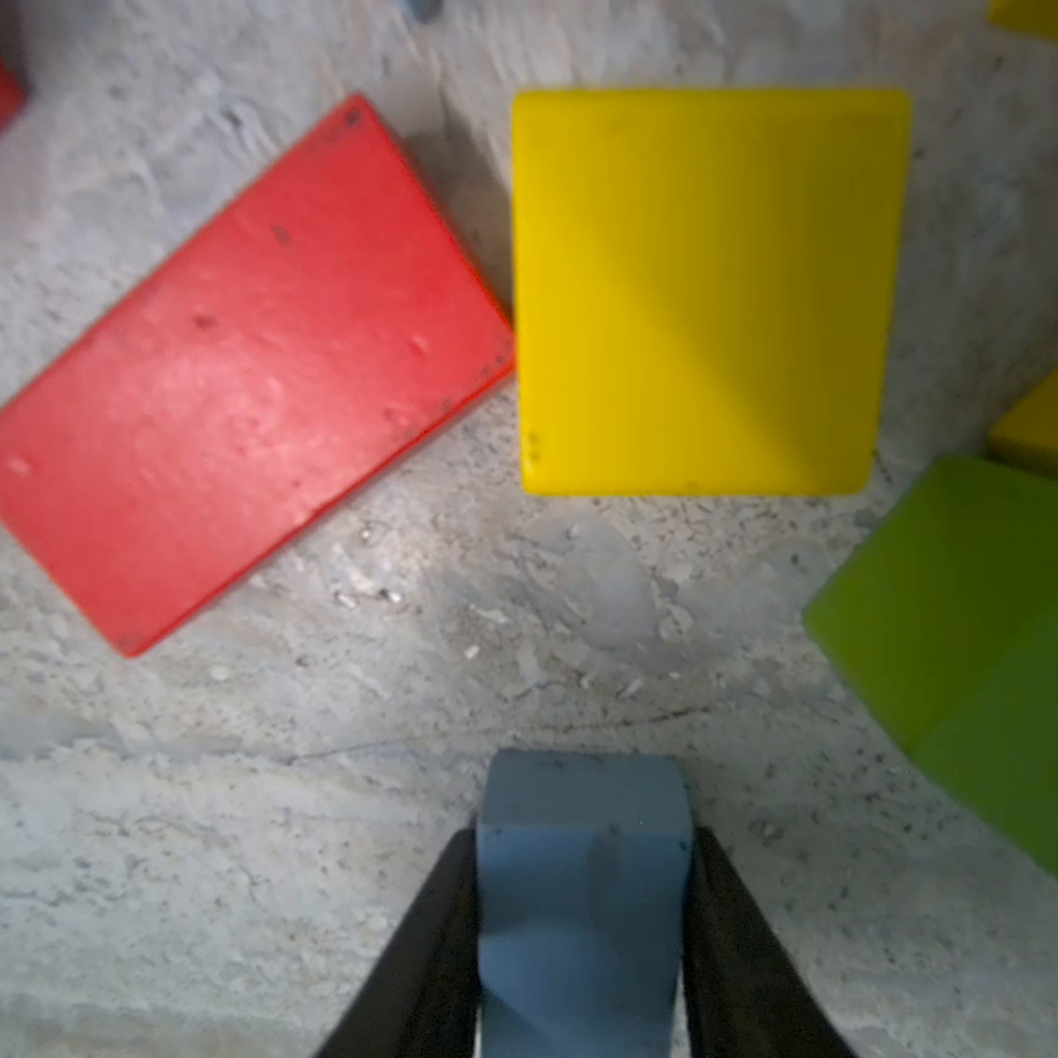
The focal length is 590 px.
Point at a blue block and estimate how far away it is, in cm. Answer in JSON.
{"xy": [584, 824], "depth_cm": 8.0}
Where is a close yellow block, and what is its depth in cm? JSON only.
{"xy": [732, 402], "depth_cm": 5.4}
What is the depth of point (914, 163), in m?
0.07
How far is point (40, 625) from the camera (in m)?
0.09
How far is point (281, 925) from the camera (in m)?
0.10
